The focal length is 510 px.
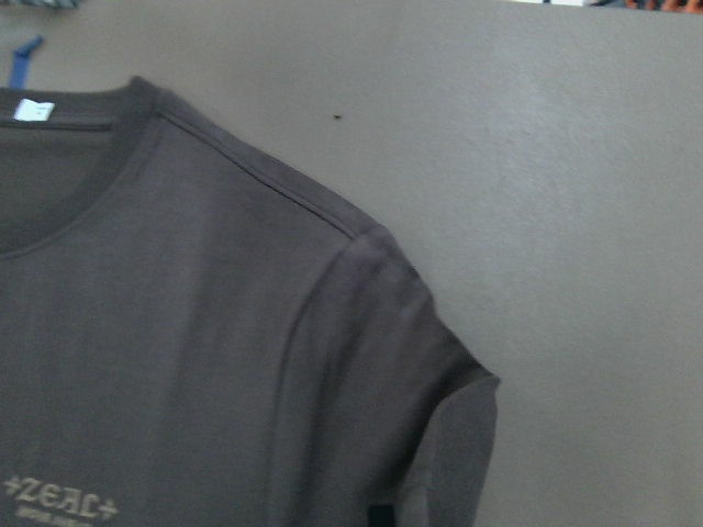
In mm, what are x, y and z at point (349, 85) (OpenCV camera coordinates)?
(-2, -95, 273)

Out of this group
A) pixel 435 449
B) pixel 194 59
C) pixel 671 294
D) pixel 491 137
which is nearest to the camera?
pixel 435 449

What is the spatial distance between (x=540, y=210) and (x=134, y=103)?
0.221 meters

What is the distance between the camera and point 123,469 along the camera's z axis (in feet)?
0.748

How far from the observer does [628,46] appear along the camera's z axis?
26.7cm

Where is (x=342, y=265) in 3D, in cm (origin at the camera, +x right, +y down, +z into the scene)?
(-0.5, 0.2, 24.6)

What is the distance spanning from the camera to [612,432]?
219 millimetres

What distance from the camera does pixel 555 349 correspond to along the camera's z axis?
230 millimetres

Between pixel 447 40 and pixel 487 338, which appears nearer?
pixel 487 338

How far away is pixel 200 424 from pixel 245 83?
0.178 meters

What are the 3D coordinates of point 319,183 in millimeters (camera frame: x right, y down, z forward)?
(-17, -40, 259)

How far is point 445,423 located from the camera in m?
0.215

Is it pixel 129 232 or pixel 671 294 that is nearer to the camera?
pixel 671 294

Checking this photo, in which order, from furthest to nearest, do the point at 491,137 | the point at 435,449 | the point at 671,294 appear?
1. the point at 491,137
2. the point at 671,294
3. the point at 435,449

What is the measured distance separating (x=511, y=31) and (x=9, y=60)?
0.286 meters

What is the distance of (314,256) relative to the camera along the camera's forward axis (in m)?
0.249

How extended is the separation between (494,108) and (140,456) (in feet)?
0.790

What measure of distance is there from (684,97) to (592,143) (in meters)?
0.054

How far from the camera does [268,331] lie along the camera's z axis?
24.0 cm

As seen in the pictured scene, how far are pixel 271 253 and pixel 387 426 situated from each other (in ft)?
0.323

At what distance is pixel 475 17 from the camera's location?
0.278 metres

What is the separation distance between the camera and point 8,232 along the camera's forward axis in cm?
26.5

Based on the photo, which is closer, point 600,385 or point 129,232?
point 600,385
